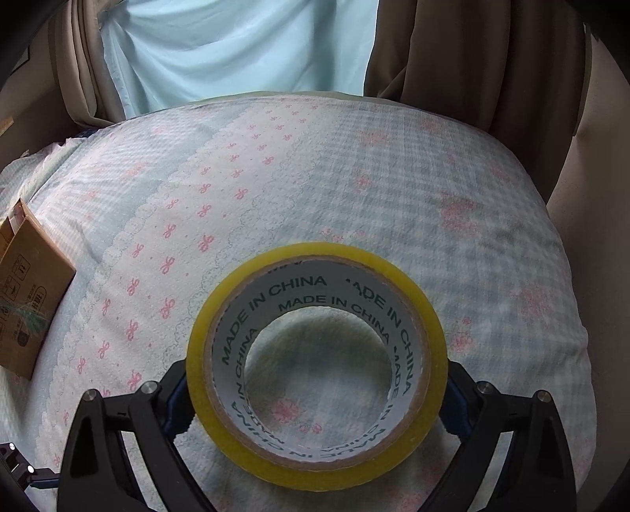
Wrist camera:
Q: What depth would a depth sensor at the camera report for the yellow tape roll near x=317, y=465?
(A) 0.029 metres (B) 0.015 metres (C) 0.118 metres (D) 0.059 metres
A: D
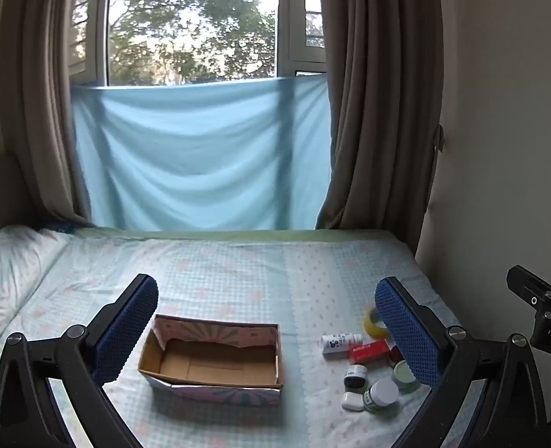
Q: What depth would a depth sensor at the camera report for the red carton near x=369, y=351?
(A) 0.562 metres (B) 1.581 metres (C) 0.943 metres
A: A
